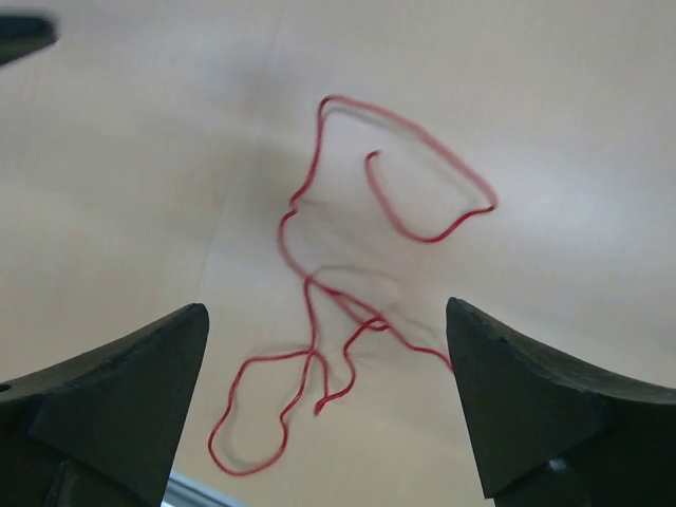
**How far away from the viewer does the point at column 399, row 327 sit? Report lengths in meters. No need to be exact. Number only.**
0.27

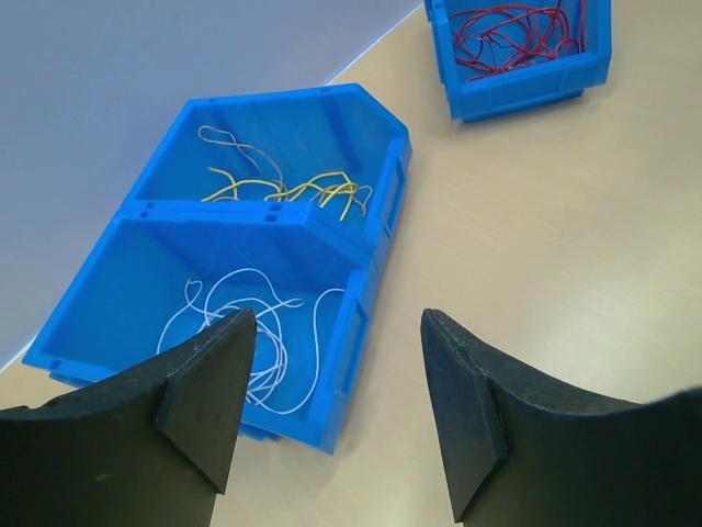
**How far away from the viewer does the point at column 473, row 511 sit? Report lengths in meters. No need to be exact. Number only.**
0.09

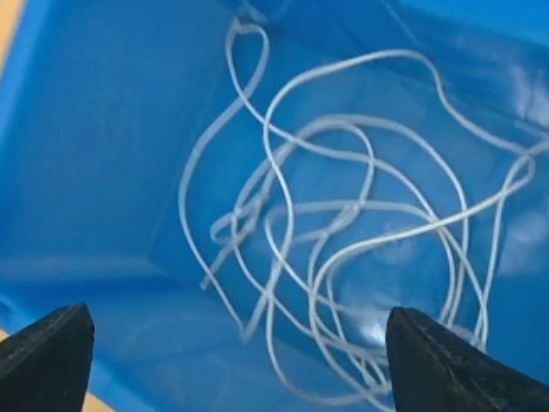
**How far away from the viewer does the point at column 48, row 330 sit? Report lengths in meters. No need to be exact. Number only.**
0.12

